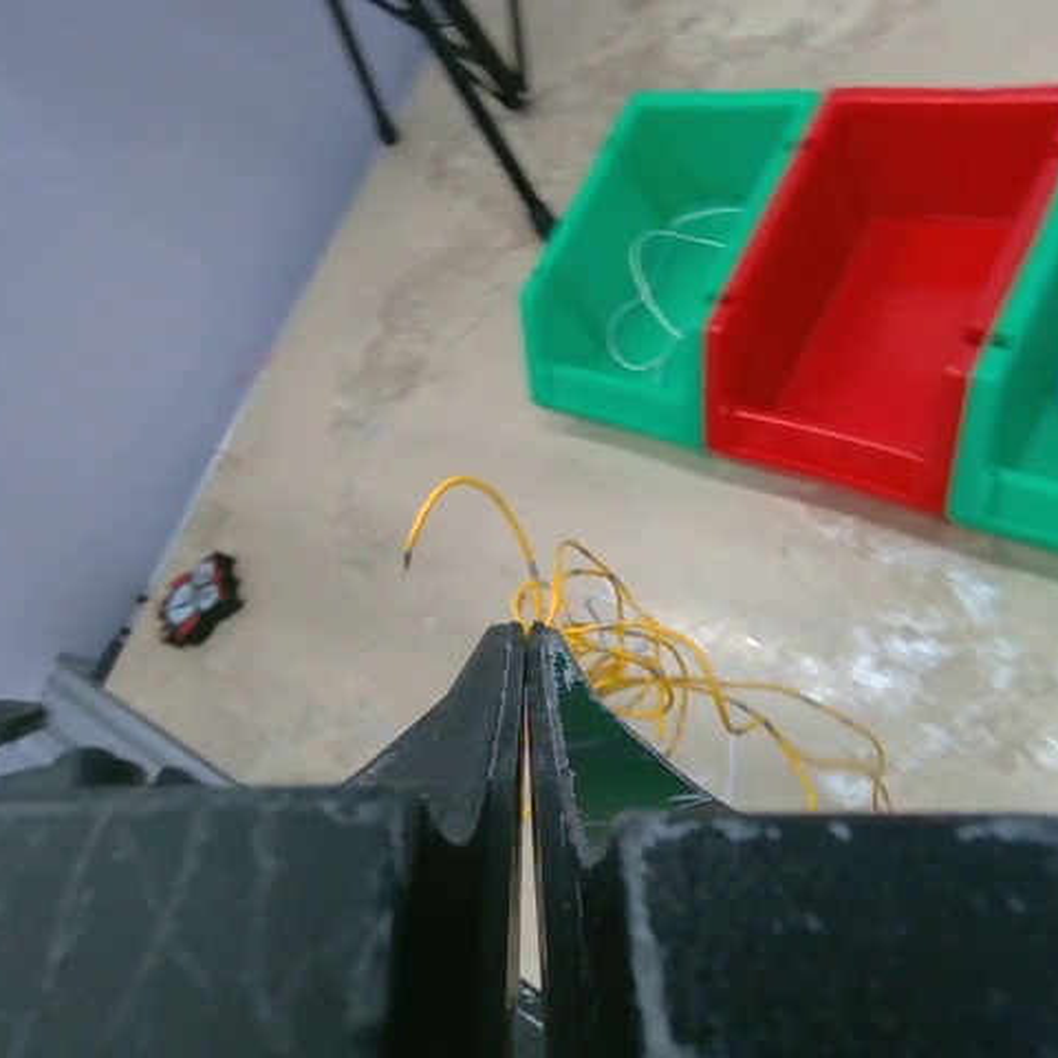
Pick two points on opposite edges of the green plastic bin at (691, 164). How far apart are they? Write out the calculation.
Physical span ≈ 18.3 cm
Opposite edges: (596, 419), (705, 92)
Span in the image = √((705 - 596)² + (419 - 92)²) = 345 px
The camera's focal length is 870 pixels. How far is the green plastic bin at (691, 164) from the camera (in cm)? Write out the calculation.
Distance = focal length × physical span / span in the image = 870 × 18.3 / 345 = 46.1 cm
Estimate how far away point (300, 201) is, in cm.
78.4
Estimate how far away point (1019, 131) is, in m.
0.37
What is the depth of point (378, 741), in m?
0.51
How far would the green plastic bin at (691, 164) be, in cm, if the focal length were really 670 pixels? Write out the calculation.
Distance = focal length × physical span / span in the image = 670 × 18.3 / 345 = 35.5 cm
